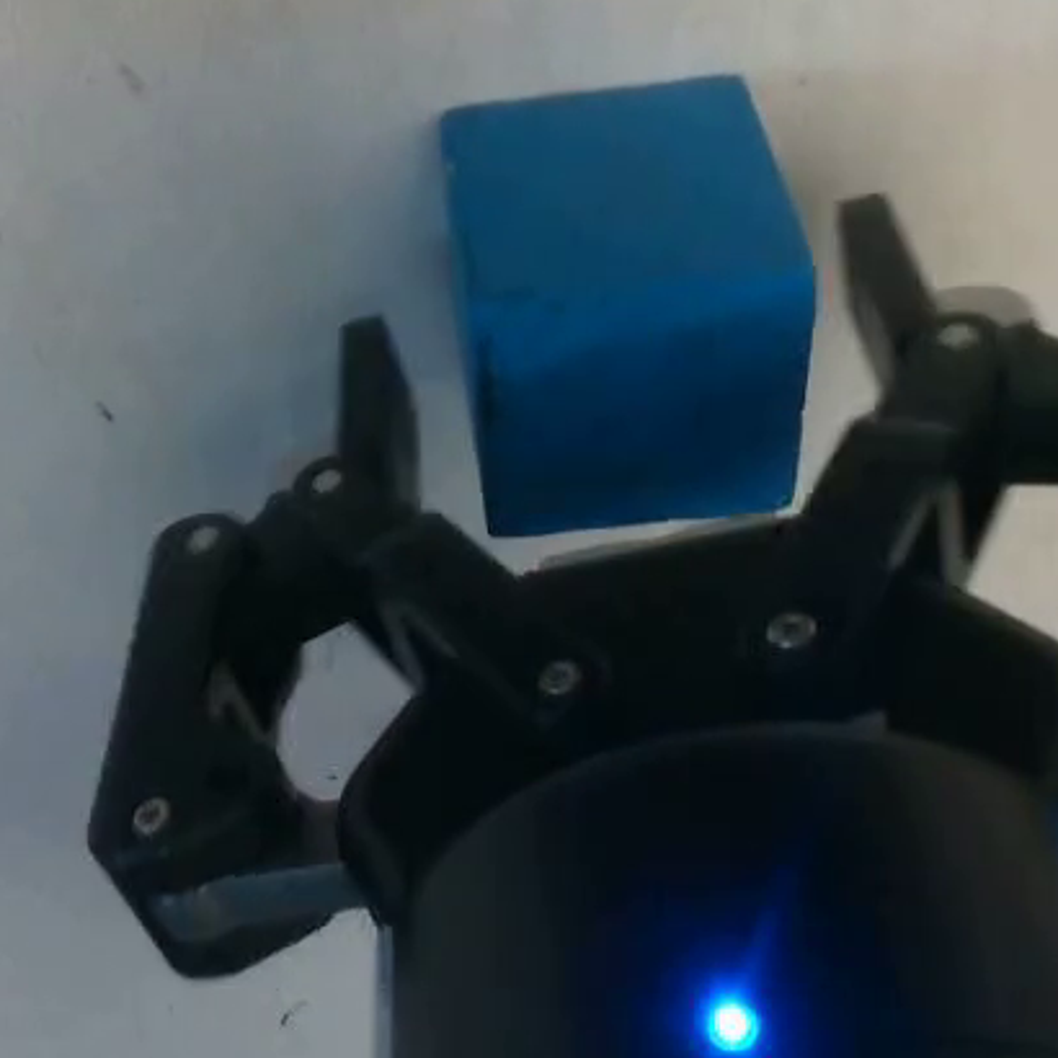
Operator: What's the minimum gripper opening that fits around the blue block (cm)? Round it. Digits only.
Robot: 5
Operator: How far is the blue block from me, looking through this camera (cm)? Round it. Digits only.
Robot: 21
